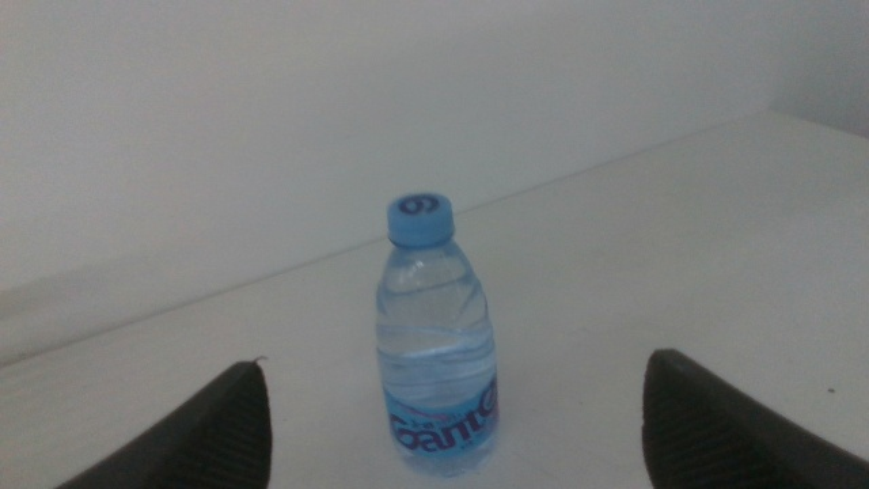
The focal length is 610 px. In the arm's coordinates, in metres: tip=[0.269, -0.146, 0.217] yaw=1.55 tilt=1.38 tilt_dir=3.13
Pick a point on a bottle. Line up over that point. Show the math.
Bottle: at (436, 340)
Going straight down, the gripper lands: below the picture
Offset right in the picture ≈ -0.008 m
Offset up in the picture ≈ 0.136 m
Picture right, in the arm's axes = (cos(yaw), sin(yaw)) = (cos(1.55), sin(1.55)) = (0.021, 1.000)
Picture up, in the arm's axes = (-sin(yaw), cos(yaw)) = (-1.000, 0.021)
Move = offset right × picture right + offset up × picture up = -0.008 × (0.021, 1.000) + 0.136 × (-1.000, 0.021) = (-0.136, -0.005) m
Target = tip + move = (0.269, -0.146) + (-0.136, -0.005) = (0.133, -0.151) m
Length of the move = √((-0.136)² + (-0.005)²) = 0.136 m
Lined up before the move (within 0.02 m)? 0.136 ≥ 0.02, so no
